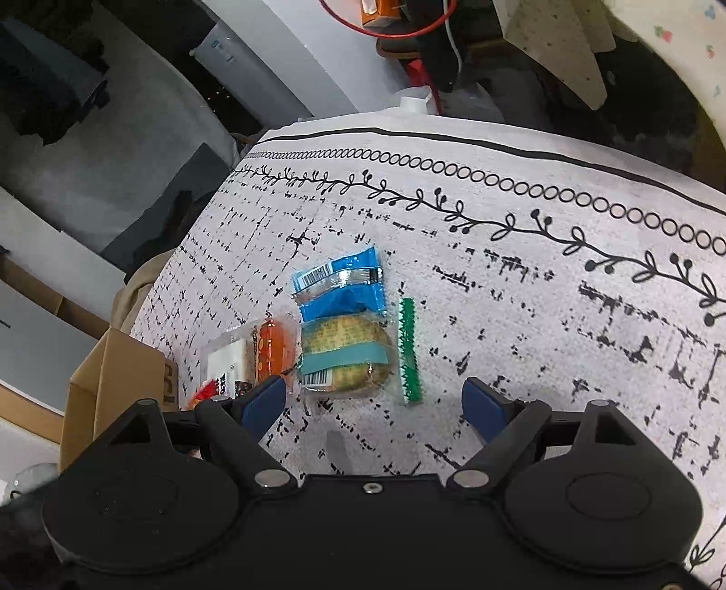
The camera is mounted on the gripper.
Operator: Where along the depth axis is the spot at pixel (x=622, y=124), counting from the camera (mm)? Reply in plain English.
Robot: Looking through the camera, the spot at pixel (x=622, y=124) is about 561mm away.
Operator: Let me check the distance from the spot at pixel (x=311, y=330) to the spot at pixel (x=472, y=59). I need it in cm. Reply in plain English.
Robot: The 3D distance between the spot at pixel (x=311, y=330) and the spot at pixel (x=472, y=59) comes to 60.5cm.
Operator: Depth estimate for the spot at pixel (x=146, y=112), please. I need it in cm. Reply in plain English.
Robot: The range from the camera to the spot at pixel (x=146, y=112) is 131.6cm.
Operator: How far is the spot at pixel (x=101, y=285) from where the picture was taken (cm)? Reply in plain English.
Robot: The spot at pixel (x=101, y=285) lies at roughly 141.4cm from the camera.
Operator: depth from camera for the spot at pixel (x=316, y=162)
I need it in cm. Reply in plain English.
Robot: The camera is separated from the spot at pixel (x=316, y=162) by 32.3cm.
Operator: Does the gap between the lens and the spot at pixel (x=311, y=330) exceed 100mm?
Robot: yes
